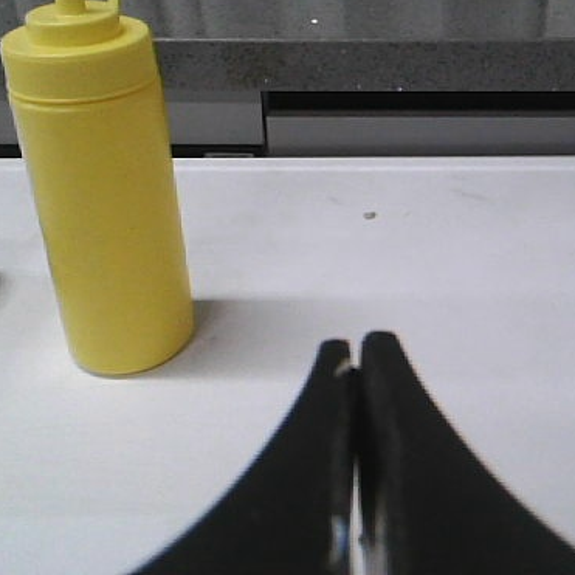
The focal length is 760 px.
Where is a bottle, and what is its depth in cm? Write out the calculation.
Location: (86, 87)
Edges: (20, 144), (164, 113)
Span in the image = sqrt((164 - 20)^2 + (144 - 113)^2) = 147 px
Physical span ≈ 5.9 cm
Depth = focal length * physical span / span in the image = 760 * 5.9 / 147 = 30.5 cm
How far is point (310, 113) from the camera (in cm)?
59.3
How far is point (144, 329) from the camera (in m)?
0.364
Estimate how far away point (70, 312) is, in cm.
35.9
